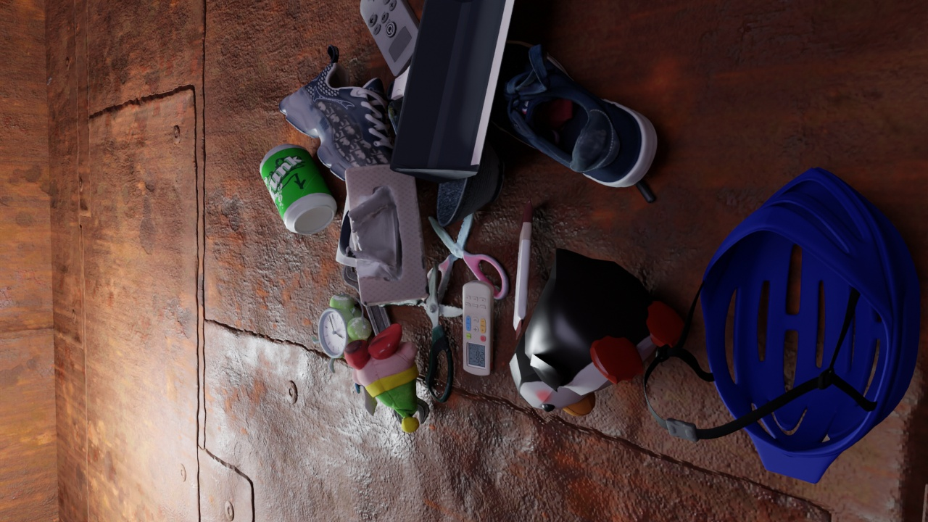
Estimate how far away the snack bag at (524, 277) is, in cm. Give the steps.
Edge pixels: (527, 205), (519, 333)
True span across the line of sight ≈ 14.6 cm
Span in pixels = sqrt((527 - 519)^2 + (333 - 205)^2) = 128 px
Focal length ≈ 670 px
Depth = focal length * true span / span in pixels = 670 * 14.6 / 128 = 76.4 cm
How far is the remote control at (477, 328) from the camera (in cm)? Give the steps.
Edge pixels: (477, 280), (477, 375)
True span across the line of sight ≈ 12.0 cm
Span in pixels = 375 - 280 = 95 px
Depth = focal length * true span / span in pixels = 670 * 12.0 / 95 = 84.6 cm
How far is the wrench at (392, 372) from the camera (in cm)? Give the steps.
Edge pixels: (375, 334), (412, 432)
True span across the line of sight ≈ 15.4 cm
Span in pixels = sqrt((412 - 375)^2 + (432 - 334)^2) = 105 px
Depth = focal length * true span / span in pixels = 670 * 15.4 / 105 = 98.3 cm
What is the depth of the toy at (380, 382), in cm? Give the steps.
Edge pixels: (373, 337), (414, 431)
True span across the line of sight ≈ 14.2 cm
Span in pixels = sqrt((414 - 373)^2 + (431 - 337)^2) = 103 px
Depth = focal length * true span / span in pixels = 670 * 14.2 / 103 = 92.4 cm
